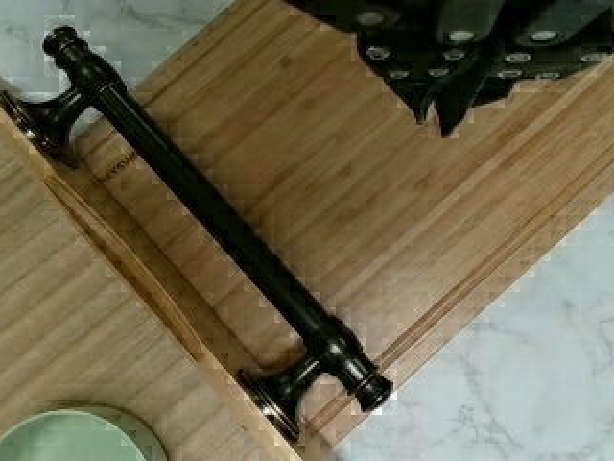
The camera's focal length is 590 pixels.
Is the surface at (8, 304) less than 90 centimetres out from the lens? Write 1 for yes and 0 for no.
1

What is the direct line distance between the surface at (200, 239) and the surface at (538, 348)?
25.9 centimetres.

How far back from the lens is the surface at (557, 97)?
43.5 centimetres.

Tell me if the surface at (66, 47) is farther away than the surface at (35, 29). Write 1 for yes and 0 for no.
0

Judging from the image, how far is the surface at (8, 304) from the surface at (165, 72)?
20.5 centimetres.

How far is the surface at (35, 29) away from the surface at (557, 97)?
40.9 centimetres.

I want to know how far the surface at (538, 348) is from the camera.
42.8 centimetres.

